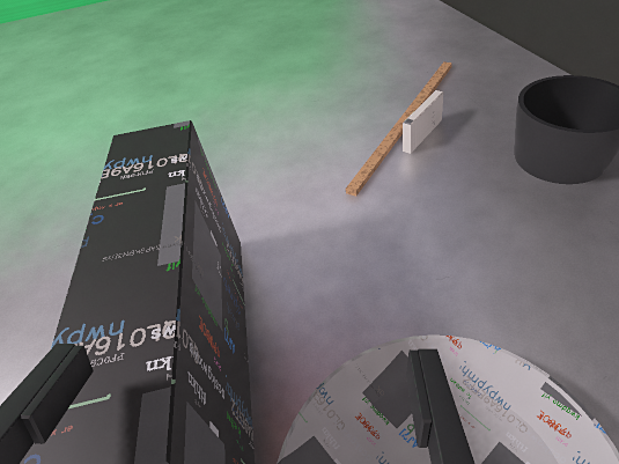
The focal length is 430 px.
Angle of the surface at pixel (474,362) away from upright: 62 degrees
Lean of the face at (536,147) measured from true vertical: 7 degrees
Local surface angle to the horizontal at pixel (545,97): 84 degrees
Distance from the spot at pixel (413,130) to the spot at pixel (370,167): 4.2 cm
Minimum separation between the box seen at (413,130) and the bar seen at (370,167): 1.0 cm
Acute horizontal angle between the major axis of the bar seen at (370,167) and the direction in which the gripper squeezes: 62 degrees
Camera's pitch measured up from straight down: 46 degrees
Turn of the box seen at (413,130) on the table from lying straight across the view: 52 degrees
